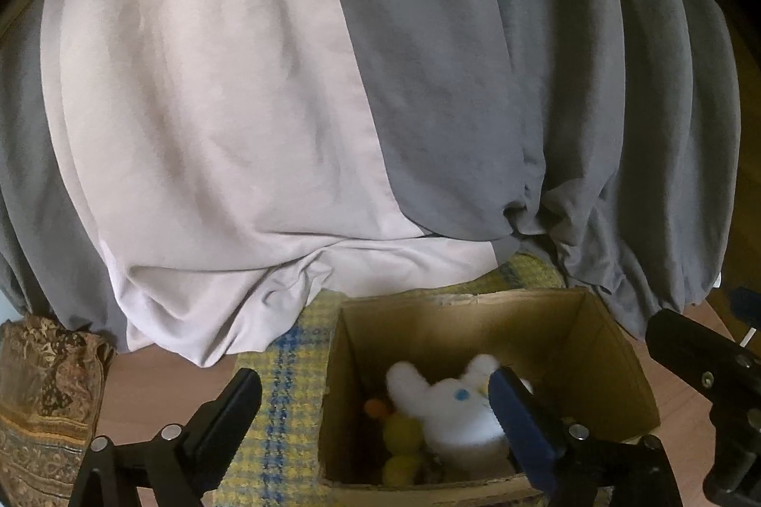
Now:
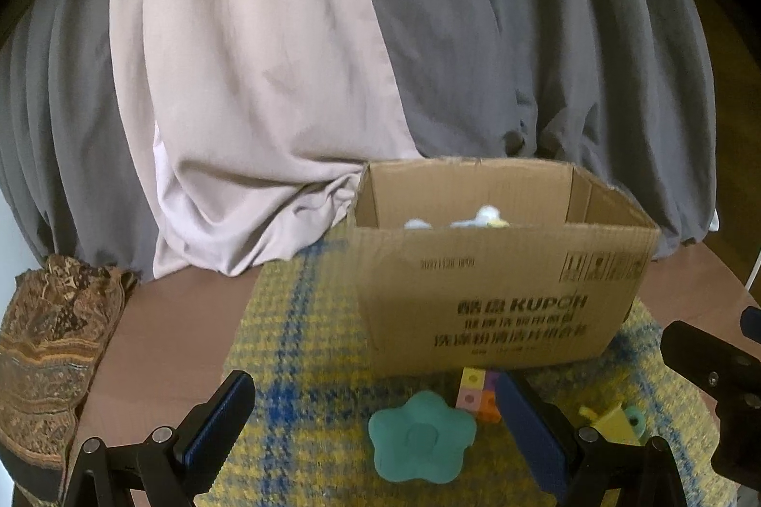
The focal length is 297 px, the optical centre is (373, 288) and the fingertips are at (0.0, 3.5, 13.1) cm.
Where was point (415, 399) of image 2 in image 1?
out of view
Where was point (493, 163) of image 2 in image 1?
[491, 299]
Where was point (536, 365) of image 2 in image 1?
[508, 501]
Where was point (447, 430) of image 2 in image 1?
out of view
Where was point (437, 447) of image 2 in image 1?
out of view
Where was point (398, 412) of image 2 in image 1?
out of view
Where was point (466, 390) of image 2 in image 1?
out of view
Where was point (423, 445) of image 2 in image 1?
out of view
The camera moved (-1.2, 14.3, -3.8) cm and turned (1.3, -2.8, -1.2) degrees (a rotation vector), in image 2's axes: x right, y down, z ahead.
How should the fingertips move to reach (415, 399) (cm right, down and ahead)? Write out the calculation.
Same point in image 1: out of view, so can't triangulate
Depth by eye ~ 22.0 cm
Right of the camera ~ 3.3 cm
Down from the camera ~ 8.8 cm
From the fingertips = (right, down, depth) - fingertips = (3.3, 8.8, 22.0) - (0.0, 3.5, 13.1) = (3.3, 5.3, 8.9) cm
Would closing now pinch that exact spot? no
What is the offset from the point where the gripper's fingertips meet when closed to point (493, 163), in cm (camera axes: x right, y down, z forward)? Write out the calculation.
Same point in image 1: (491, 299)
Lens distortion: too large to triangulate
Depth by eye ~ 26.3 cm
Right of the camera ~ 12.0 cm
Down from the camera ~ -12.5 cm
From the fingertips = (right, down, depth) - fingertips = (12.0, -12.5, 26.3) - (0.0, 3.5, 13.1) = (12.0, -16.0, 13.2) cm
Would closing now pinch that exact spot? no
